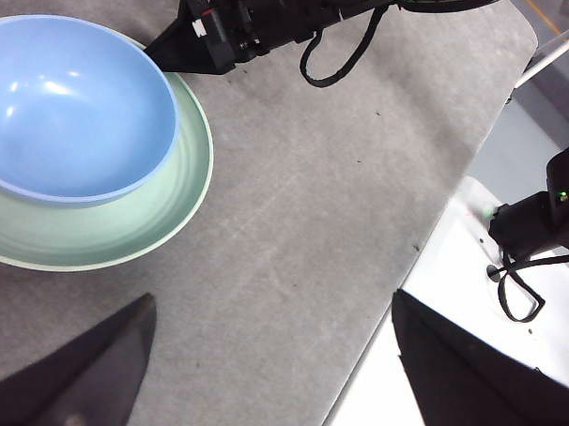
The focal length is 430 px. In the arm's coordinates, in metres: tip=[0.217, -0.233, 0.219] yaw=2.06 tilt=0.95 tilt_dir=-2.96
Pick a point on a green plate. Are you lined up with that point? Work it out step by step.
Green plate: pixel (15, 231)
Where the gripper would land, going straight down: (161, 387)
Offset right in the image ~ -0.104 m
Offset up in the image ~ 0.080 m
Image right, in the arm's axes = (cos(yaw), sin(yaw)) = (cos(2.06), sin(2.06)) = (-0.470, 0.883)
Image up, in the arm's axes = (-sin(yaw), cos(yaw)) = (-0.883, -0.470)
Move = offset right * image right + offset up * image up = -0.104 * (-0.470, 0.883) + 0.080 * (-0.883, -0.470) = (-0.022, -0.129) m
Target = tip + move = (0.217, -0.233) + (-0.022, -0.129) = (0.195, -0.362) m
Distance to move = sqrt((-0.022)**2 + (-0.129)**2) = 0.131 m
Lined up (within 0.02 m)? 0.131 >= 0.02, so no
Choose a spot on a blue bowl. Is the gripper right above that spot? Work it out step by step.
Blue bowl: pixel (73, 109)
Where the gripper would land, going straight down: (161, 387)
Offset right in the image ~ -0.093 m
Offset up in the image ~ 0.181 m
Image right, in the arm's axes = (cos(yaw), sin(yaw)) = (cos(2.06), sin(2.06)) = (-0.470, 0.883)
Image up, in the arm's axes = (-sin(yaw), cos(yaw)) = (-0.883, -0.470)
Move = offset right * image right + offset up * image up = -0.093 * (-0.470, 0.883) + 0.181 * (-0.883, -0.470) = (-0.116, -0.167) m
Target = tip + move = (0.217, -0.233) + (-0.116, -0.167) = (0.101, -0.400) m
Distance to move = sqrt((-0.116)**2 + (-0.167)**2) = 0.203 m
Lined up (within 0.02 m)? 0.203 >= 0.02, so no
